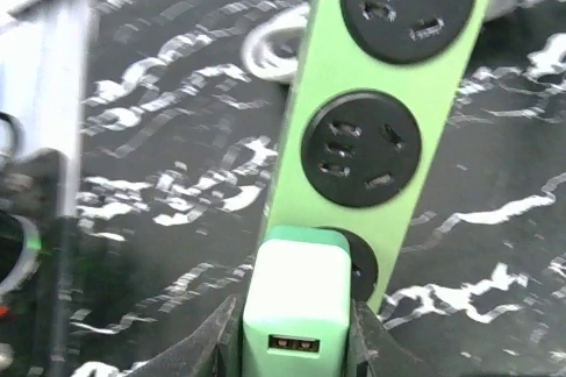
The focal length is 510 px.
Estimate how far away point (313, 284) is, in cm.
13.2
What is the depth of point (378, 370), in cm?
8.9
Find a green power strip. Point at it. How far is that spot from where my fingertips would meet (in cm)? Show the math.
Where the fingertips would meet: pixel (296, 309), depth ~ 14.9 cm
Green power strip: pixel (395, 20), depth ~ 12.5 cm
Ahead = object depth - fingertip depth = 12.5 - 14.9 = -2.4 cm
Right of the fingertips ~ 2.6 cm
Down from the fingertips ~ -7.5 cm
Distance = sqrt(ahead**2 + right**2 + down**2) = sqrt((-2.4)**2 + 2.6**2 + (-7.5)**2) = 8.3 cm
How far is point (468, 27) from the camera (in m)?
0.13
